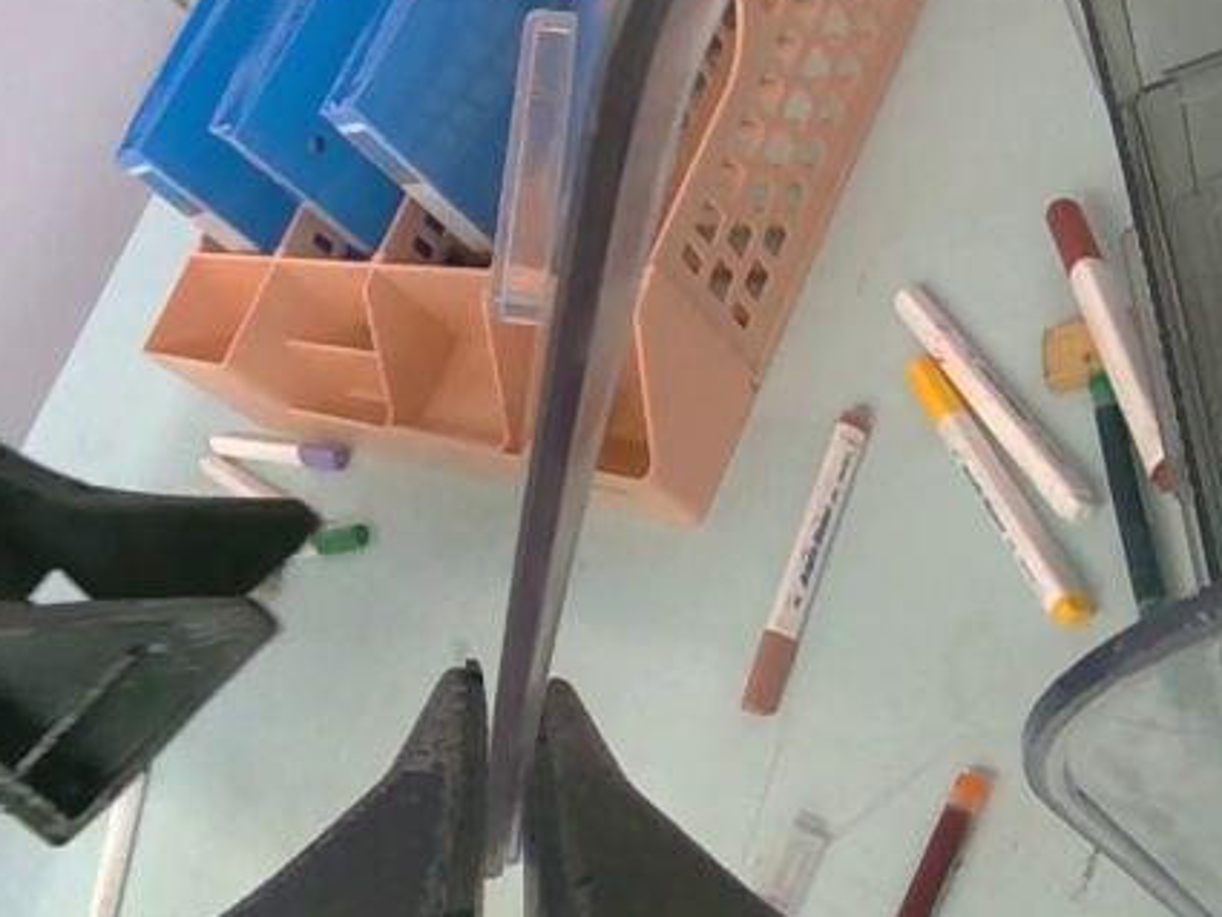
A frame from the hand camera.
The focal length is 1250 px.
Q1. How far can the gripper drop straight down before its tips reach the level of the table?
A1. around 0.293 m

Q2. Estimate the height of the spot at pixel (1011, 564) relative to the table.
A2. around 0.000 m

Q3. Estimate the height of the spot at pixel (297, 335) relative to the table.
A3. around 0.065 m

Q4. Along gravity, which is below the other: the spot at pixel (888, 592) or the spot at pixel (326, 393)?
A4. the spot at pixel (888, 592)

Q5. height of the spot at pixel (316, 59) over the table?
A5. around 0.149 m

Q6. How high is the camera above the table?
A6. around 0.405 m

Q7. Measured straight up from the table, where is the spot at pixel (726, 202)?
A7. around 0.065 m

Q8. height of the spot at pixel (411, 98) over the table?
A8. around 0.143 m

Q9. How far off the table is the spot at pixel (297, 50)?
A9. around 0.161 m

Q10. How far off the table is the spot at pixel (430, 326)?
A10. around 0.050 m

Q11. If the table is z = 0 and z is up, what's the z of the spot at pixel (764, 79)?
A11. around 0.072 m

